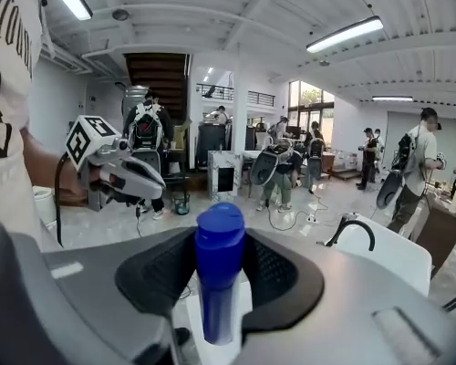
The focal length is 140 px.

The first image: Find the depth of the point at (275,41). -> 162 cm
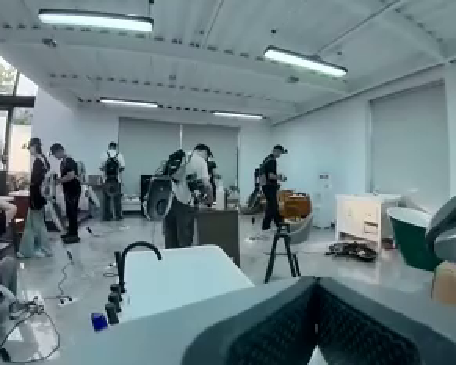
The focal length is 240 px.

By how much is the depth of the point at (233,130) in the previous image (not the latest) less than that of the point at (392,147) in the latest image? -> 68 cm
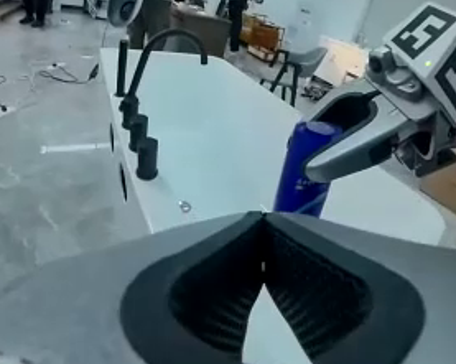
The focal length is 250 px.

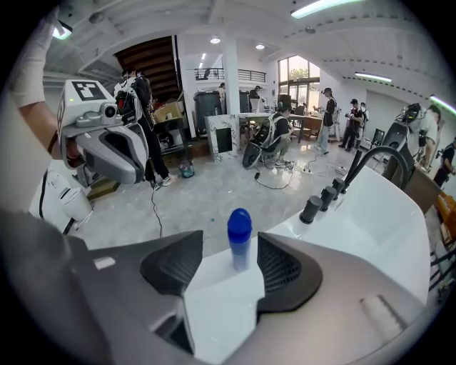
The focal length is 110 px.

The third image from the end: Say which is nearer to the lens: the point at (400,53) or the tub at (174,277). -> the tub at (174,277)
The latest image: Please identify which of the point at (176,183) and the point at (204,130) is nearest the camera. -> the point at (176,183)
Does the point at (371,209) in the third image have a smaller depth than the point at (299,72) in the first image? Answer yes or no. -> yes
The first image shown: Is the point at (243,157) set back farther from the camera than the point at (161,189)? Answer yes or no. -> yes
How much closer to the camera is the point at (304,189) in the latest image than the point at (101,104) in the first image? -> 153 cm
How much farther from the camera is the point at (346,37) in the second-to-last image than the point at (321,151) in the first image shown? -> 65 cm
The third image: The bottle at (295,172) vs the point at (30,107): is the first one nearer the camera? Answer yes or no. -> yes
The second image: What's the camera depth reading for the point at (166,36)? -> 292 cm
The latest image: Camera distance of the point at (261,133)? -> 151 cm
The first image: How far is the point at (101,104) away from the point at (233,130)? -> 407 cm
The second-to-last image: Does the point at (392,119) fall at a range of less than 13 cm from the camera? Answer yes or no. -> no
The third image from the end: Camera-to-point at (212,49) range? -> 317 cm
